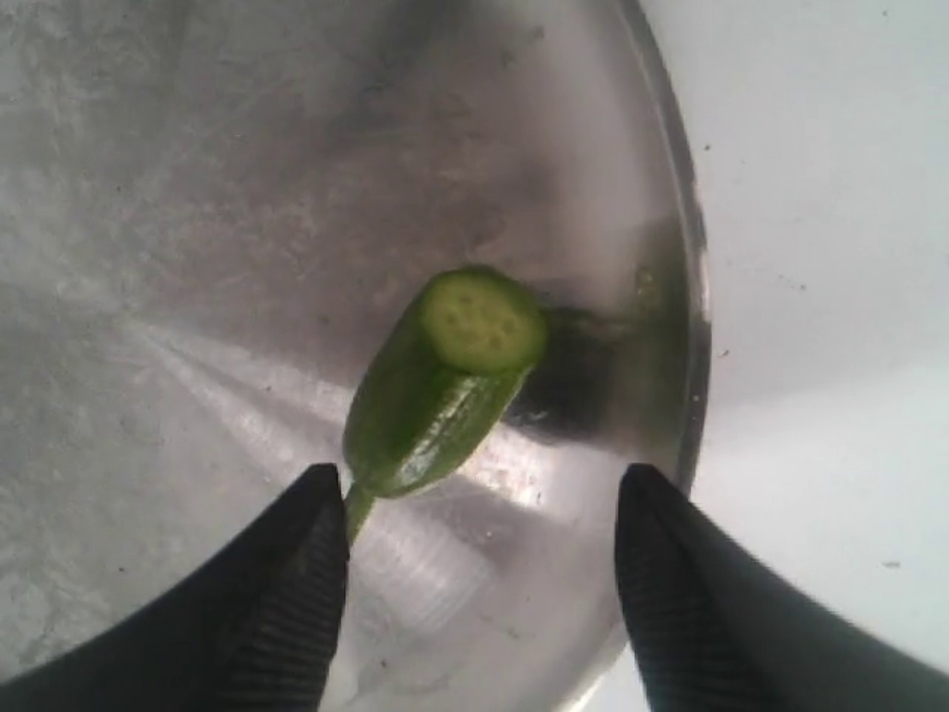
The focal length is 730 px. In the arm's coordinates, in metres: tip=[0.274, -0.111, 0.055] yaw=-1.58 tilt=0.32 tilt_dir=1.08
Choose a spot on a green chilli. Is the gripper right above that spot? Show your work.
Green chilli: pixel (447, 378)
Where the gripper would land: (525, 446)
Gap right in the image ≈ -0.012 m
Gap up in the image ≈ 0.018 m
Image right, in the arm's axes = (cos(yaw), sin(yaw)) = (cos(-1.58), sin(-1.58)) = (-0.009, -1.000)
Image up, in the arm's axes = (-sin(yaw), cos(yaw)) = (1.000, -0.009)
Move = gap right × image right + gap up × image up = -0.012 × (-0.009, -1.000) + 0.018 × (1.000, -0.009) = (0.018, 0.012) m
Target = tip + move = (0.274, -0.111) + (0.018, 0.012) = (0.292, -0.099) m
Distance to move = √(0.018² + 0.012²) = 0.022 m
Lined up (within 0.02 m)? 0.022 ≥ 0.02, so no
